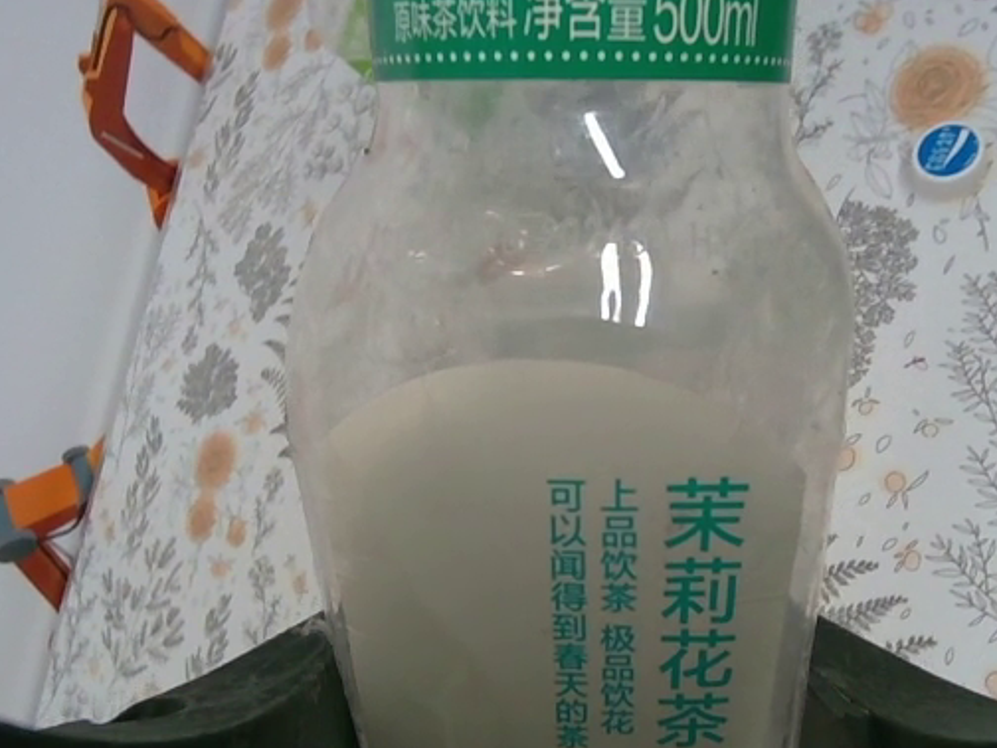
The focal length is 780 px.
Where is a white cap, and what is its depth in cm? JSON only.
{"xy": [948, 163], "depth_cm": 33.3}
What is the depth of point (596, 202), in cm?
6.6
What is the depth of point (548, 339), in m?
0.065
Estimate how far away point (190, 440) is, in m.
0.553
